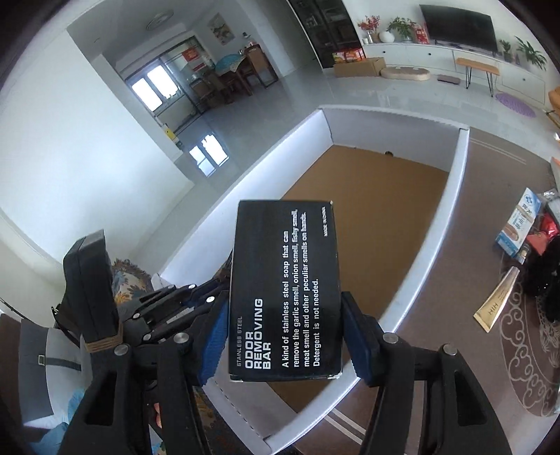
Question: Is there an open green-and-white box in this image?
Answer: no

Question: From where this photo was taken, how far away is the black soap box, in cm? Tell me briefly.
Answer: Its depth is about 10.5 centimeters.

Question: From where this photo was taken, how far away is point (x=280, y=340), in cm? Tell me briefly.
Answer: Close to 9.6 centimeters.

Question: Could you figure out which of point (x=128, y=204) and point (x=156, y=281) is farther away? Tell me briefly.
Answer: Point (x=128, y=204), by depth.

